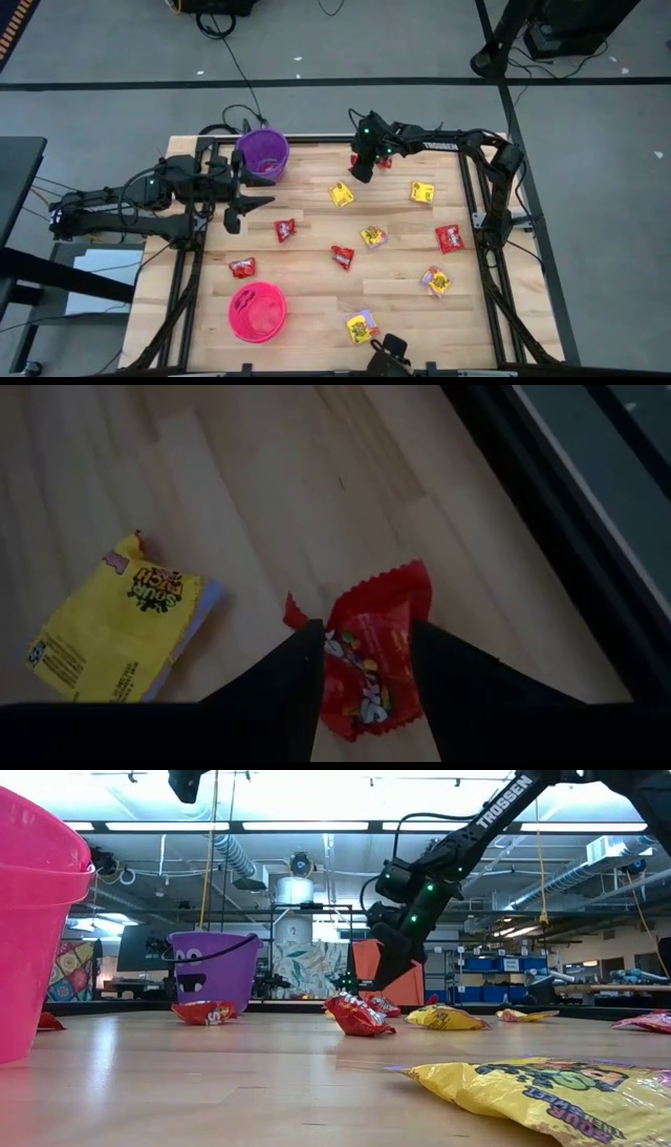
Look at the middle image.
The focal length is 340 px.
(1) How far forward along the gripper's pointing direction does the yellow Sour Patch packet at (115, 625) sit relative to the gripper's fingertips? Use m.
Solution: around 0.040 meters
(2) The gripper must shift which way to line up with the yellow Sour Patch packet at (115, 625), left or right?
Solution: left
